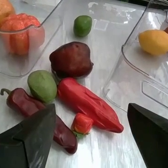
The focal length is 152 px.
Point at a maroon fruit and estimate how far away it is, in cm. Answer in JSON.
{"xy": [72, 59], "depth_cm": 24.7}
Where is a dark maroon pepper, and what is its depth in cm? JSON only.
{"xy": [24, 103], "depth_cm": 21.1}
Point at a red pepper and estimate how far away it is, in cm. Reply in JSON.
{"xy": [87, 105], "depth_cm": 23.9}
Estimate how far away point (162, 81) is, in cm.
34.7
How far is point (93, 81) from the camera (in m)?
0.303
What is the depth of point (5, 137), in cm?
6.0
